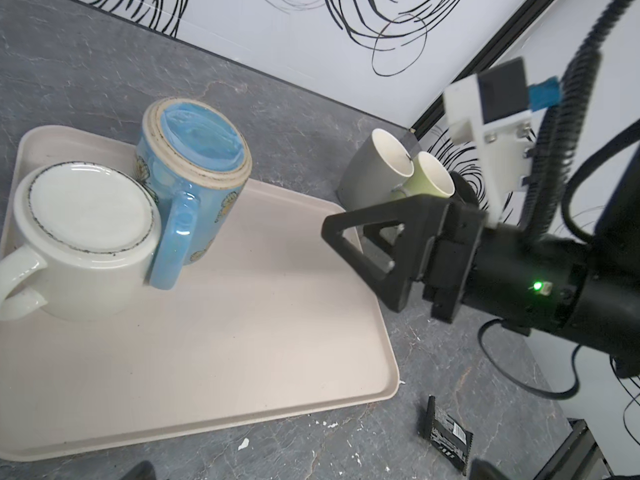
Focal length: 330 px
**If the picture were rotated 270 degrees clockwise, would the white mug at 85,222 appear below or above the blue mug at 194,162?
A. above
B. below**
B

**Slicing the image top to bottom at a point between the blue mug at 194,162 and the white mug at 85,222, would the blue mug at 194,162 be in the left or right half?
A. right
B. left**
A

